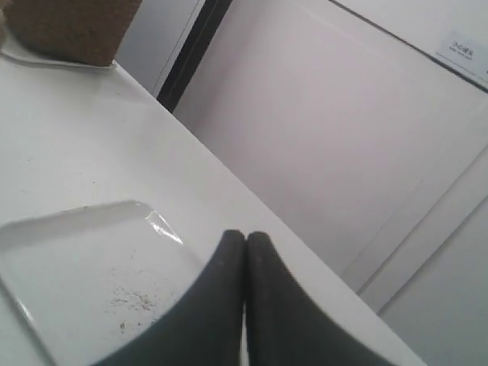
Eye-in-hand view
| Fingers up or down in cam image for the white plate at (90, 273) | down |
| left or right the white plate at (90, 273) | left |
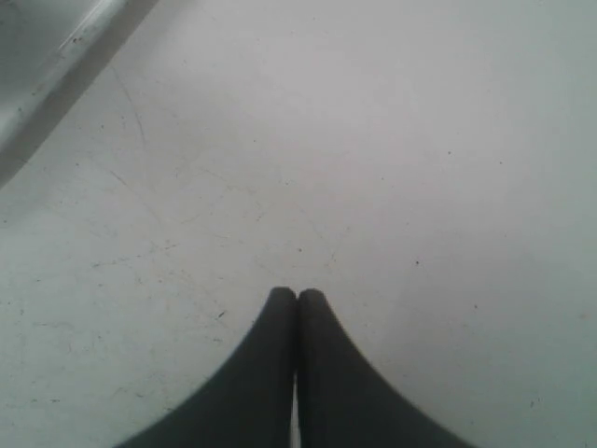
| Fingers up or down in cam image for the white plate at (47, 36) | up |
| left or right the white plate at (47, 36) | left |
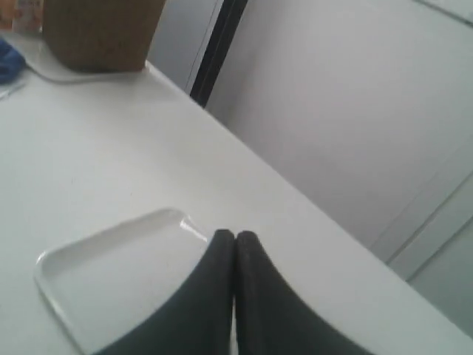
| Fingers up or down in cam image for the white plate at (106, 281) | down |
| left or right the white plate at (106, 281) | left |
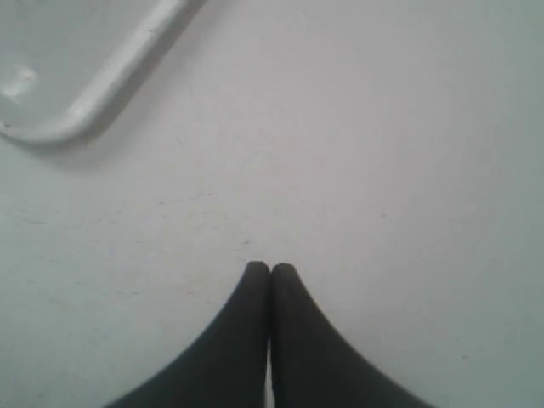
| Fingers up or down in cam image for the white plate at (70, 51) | up |
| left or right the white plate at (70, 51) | left |
